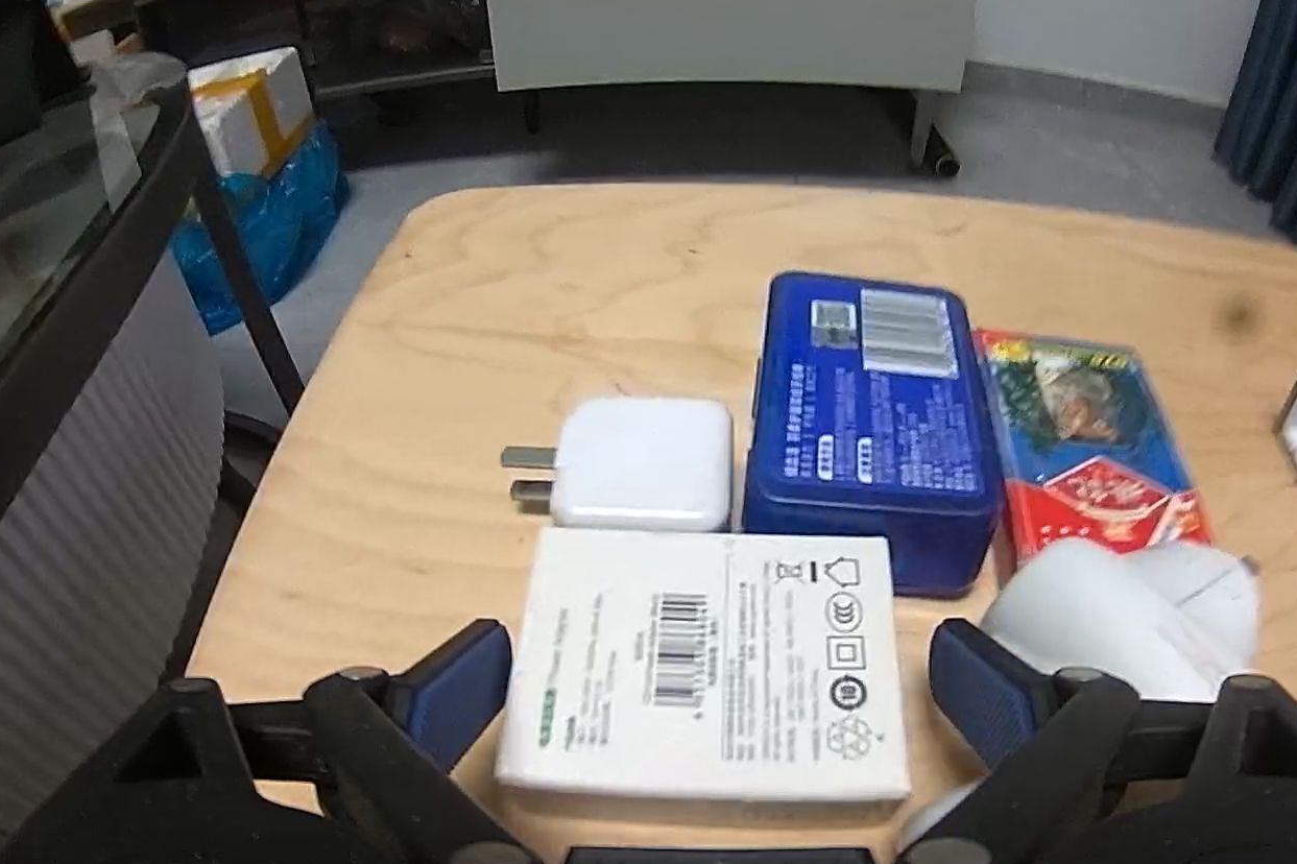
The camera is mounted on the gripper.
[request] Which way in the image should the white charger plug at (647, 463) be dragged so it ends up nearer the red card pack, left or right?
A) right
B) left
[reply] A)
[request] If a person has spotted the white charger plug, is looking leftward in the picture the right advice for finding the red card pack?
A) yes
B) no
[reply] B)
